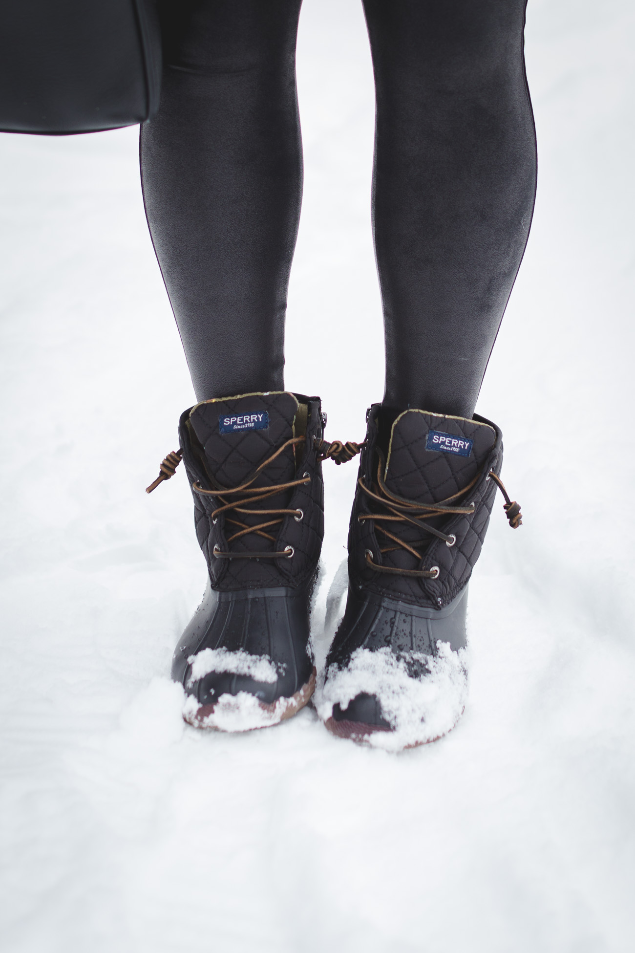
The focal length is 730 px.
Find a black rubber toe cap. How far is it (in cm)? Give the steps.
Pixel: (362, 712)
Edges: (333, 707), (388, 723)
Apparent size = sqrt((388 - 333)**2 + (723 - 707)**2) = 57 px
Physical size ~ 3.5 cm
Distance from the camera = focal length * physical size / apparent size = 730 * 3.5 / 57 = 44.8 cm
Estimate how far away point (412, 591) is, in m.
0.51
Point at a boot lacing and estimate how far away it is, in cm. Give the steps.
Pixel: (258, 495)
Edges: (146, 492), (361, 448)
Apparent size = sqrt((361 - 146)**2 + (492 - 448)**2) = 219 px
Physical size ~ 16.3 cm
Distance from the camera = focal length * physical size / apparent size = 730 * 16.3 / 219 = 54.3 cm
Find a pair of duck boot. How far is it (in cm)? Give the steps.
Pixel: (282, 566)
Edges: (319, 400), (328, 726)
Apparent size = sqrt((328 - 319)**2 + (726 - 400)**2) = 326 px
Physical size ~ 23.3 cm
Distance from the camera = focal length * physical size / apparent size = 730 * 23.3 / 326 = 52.2 cm
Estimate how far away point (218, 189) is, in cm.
49.4
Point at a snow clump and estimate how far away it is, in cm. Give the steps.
Pixel: (401, 693)
Edges: (317, 691), (466, 695)
Apparent size = sqrt((466 - 317)**2 + (695 - 691)**2) = 149 px
Physical size ~ 9.6 cm
Distance from the camera = focal length * physical size / apparent size = 730 * 9.6 / 149 = 47.0 cm
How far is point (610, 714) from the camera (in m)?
0.48
